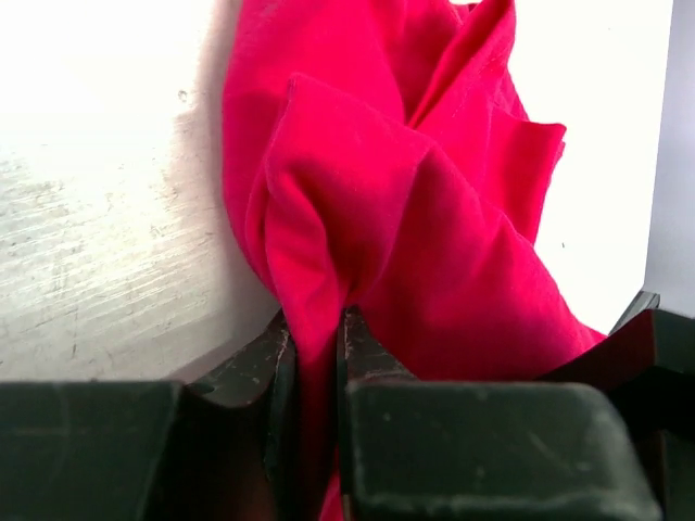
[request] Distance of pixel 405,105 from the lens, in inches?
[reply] Close to 6.1 inches.
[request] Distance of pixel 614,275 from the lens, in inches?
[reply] Close to 17.6 inches.
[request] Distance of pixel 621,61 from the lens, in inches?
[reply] Close to 13.8 inches.
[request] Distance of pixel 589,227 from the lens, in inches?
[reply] Close to 14.3 inches.
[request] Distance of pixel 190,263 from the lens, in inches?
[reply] Close to 4.8 inches.
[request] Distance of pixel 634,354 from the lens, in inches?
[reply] Close to 4.3 inches.
